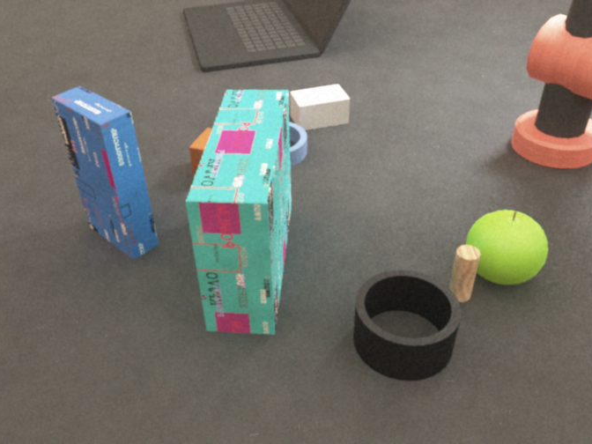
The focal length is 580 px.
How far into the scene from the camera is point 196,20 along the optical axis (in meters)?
1.220

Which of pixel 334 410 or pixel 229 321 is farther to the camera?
pixel 229 321

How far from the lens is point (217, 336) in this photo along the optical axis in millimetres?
563

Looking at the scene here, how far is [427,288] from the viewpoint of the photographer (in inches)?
21.88

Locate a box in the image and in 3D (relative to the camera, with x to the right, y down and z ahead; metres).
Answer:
(107, 169), at (-0.190, -0.053, 0.580)

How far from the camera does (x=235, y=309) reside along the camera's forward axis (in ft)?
1.788

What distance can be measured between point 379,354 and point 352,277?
12.5cm

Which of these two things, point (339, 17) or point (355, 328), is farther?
point (339, 17)

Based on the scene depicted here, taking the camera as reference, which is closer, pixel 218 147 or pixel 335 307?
pixel 218 147

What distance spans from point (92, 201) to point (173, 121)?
0.945 feet

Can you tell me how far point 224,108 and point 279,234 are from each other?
141mm

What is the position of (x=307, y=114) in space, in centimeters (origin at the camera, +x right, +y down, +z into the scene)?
(1.7, -15.8, 85.5)

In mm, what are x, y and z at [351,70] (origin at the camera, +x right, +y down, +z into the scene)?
(98, -265, 1032)

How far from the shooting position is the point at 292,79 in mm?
1010

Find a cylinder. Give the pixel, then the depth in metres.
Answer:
[464,271], 0.570 metres

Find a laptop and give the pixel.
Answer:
(262, 31)

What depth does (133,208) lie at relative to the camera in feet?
2.028

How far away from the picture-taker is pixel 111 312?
0.589 m

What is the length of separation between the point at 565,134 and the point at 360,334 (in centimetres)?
43.1

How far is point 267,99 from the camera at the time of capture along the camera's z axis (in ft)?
1.986
